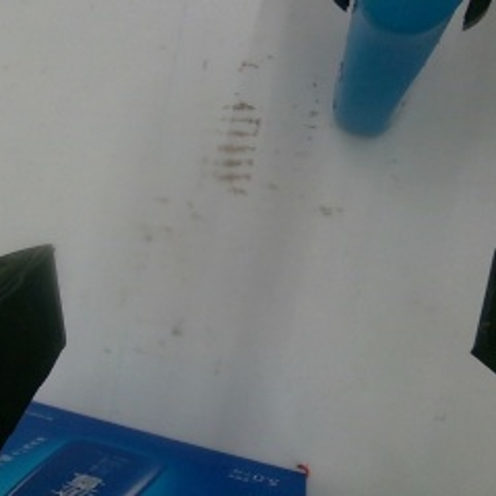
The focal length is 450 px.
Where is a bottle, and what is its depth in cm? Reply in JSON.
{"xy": [387, 67], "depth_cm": 22.8}
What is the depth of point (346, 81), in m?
0.270
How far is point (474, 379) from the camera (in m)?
0.303
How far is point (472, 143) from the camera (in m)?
0.315
